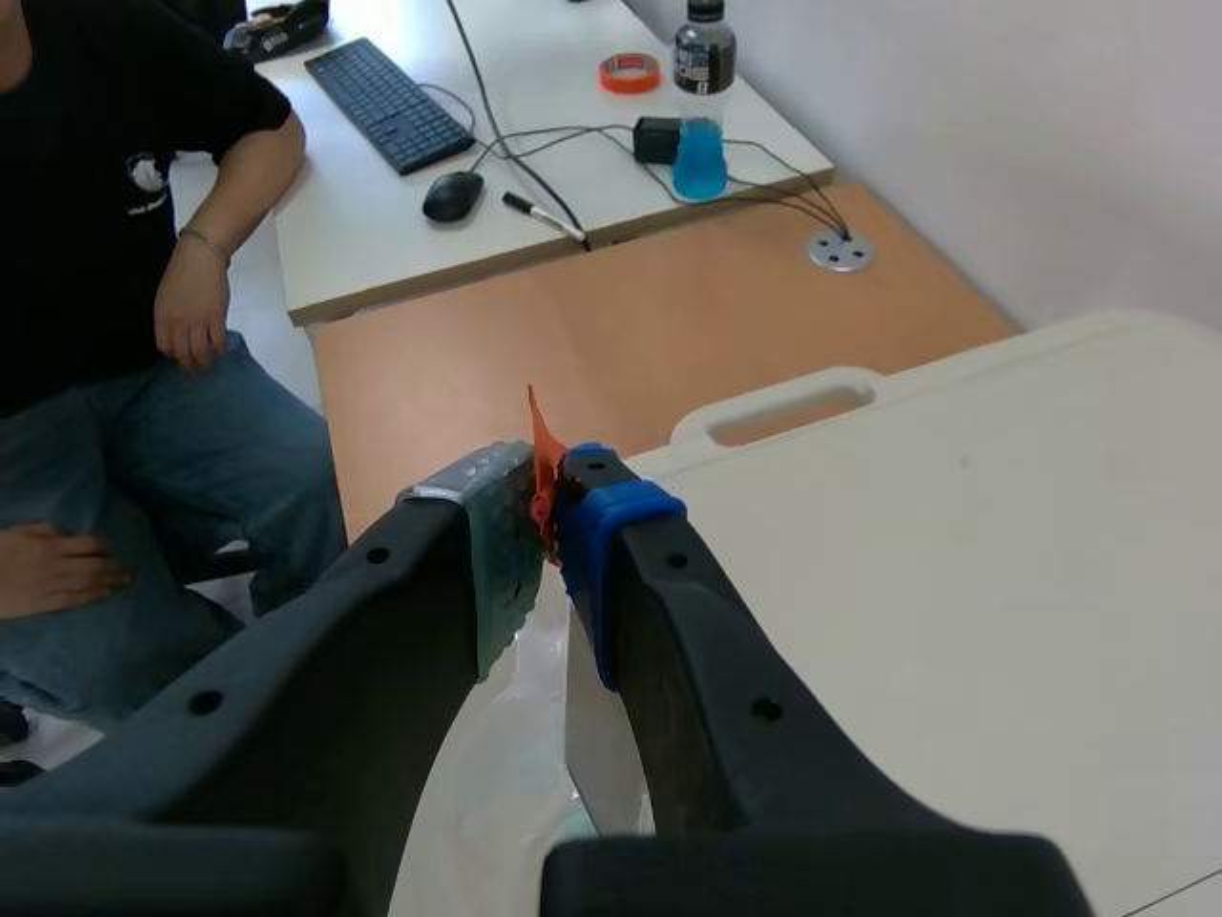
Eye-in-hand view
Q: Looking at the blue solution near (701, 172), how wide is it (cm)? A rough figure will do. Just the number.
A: 6
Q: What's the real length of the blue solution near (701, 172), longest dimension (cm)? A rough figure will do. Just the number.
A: 9
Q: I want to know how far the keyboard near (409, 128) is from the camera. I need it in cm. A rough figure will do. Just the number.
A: 102
